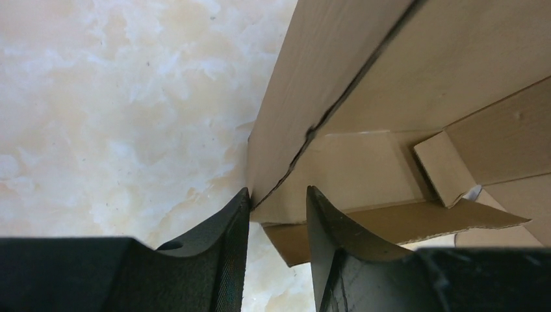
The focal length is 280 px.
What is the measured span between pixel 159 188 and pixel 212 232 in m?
0.119

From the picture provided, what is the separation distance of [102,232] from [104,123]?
72 millimetres

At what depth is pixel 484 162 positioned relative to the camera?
0.219 metres

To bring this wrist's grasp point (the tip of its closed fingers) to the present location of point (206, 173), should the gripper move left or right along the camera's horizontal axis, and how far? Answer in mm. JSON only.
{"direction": "left", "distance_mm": 52}

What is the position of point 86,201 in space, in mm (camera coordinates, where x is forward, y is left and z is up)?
(176, 123, -29)

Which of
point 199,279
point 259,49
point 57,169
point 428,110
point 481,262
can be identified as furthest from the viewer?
point 259,49

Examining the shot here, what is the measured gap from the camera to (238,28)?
0.748 feet

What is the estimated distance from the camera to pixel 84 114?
186 millimetres

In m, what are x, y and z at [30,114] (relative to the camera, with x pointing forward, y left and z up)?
(0.178, 0.161, 0.027)

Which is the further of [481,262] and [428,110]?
[428,110]

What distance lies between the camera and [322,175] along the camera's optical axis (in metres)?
0.216

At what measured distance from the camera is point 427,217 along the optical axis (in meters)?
0.206

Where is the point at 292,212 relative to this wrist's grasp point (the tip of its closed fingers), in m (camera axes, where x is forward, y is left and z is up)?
(0.054, -0.009, -0.021)

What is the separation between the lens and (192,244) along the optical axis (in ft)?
0.243

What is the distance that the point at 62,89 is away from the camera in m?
0.186

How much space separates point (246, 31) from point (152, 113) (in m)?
0.101

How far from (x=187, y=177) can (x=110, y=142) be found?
56 mm

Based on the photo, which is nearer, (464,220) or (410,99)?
(410,99)

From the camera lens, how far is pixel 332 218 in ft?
0.327

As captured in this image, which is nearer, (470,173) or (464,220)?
(464,220)

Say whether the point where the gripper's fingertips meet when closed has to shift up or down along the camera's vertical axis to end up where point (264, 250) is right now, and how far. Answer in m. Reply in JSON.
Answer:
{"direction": "down", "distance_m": 0.047}

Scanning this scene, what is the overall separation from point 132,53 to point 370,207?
21.2cm

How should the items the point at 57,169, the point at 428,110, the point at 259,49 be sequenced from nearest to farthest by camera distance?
the point at 57,169, the point at 428,110, the point at 259,49

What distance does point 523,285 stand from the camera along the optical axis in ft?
0.101

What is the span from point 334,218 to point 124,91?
0.174m

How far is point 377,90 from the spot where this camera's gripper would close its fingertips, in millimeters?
83

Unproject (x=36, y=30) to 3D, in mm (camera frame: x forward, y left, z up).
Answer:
(190, 166, 86)
